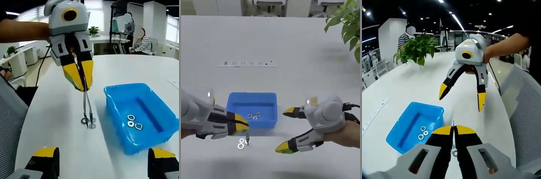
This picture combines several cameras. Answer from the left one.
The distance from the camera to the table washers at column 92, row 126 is 22.4 centimeters.
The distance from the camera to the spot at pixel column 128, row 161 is 14.3 centimeters.
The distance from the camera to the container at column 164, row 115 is 18.2 centimeters.
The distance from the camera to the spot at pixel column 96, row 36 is 284.1 centimeters.
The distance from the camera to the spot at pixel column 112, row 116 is 23.0 centimeters.
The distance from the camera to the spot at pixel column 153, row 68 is 51.3 centimeters.
